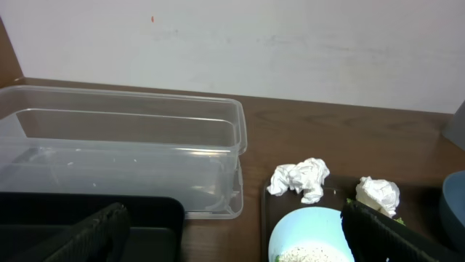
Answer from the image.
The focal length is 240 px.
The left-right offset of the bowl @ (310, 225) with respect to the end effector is 82 mm right.
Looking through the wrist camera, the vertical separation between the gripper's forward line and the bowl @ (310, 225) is 127 mm down.
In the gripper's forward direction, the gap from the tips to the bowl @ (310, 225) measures 111 mm.
